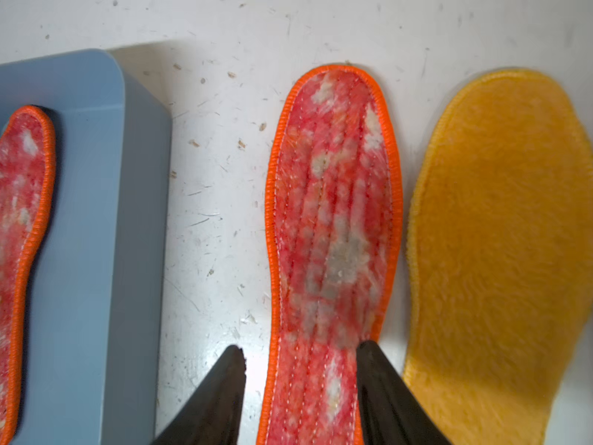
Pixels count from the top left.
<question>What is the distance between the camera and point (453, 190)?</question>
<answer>12.3 cm</answer>
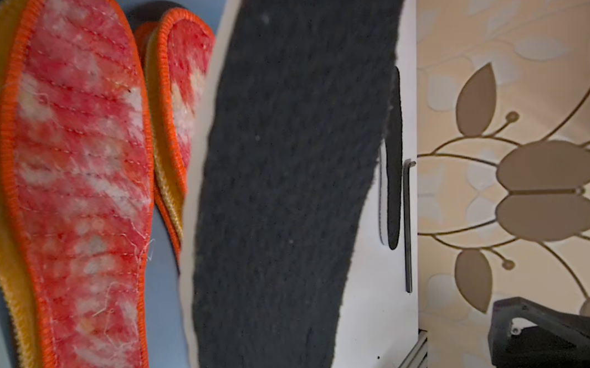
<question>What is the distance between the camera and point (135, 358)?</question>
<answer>16.7 cm</answer>
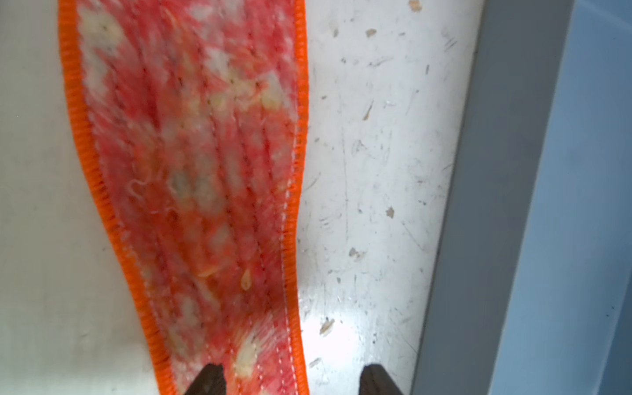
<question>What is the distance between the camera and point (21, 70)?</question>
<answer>7.9 cm</answer>
